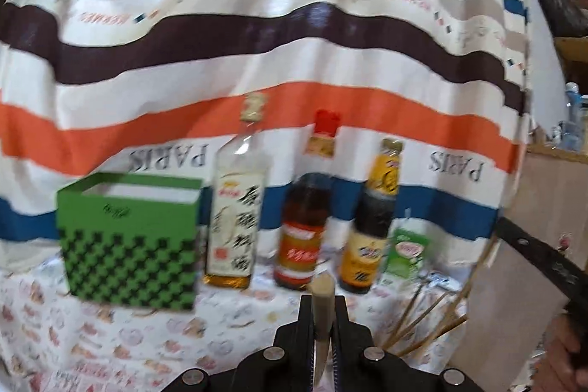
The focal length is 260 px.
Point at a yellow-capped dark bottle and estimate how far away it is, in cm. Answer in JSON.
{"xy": [371, 224], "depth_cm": 37.1}
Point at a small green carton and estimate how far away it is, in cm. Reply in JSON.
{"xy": [408, 252], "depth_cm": 42.7}
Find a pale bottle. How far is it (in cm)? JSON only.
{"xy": [235, 214], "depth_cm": 30.2}
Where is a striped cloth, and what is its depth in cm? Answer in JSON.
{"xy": [277, 57], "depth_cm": 29.3}
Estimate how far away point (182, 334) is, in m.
0.297
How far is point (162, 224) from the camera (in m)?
0.224
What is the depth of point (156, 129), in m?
0.278
